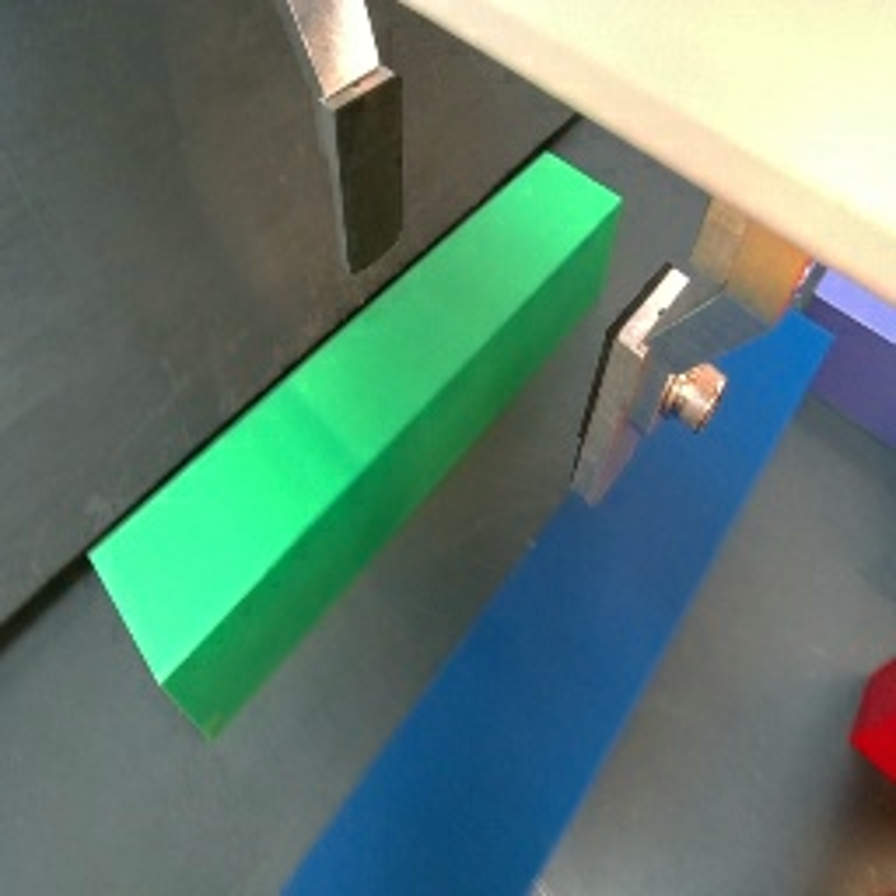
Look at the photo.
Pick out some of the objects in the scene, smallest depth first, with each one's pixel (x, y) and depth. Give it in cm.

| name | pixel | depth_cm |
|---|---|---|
| blue rectangular block | [484, 778] | 11.7 |
| green rectangular block | [218, 572] | 13.9 |
| purple block | [855, 379] | 20.0 |

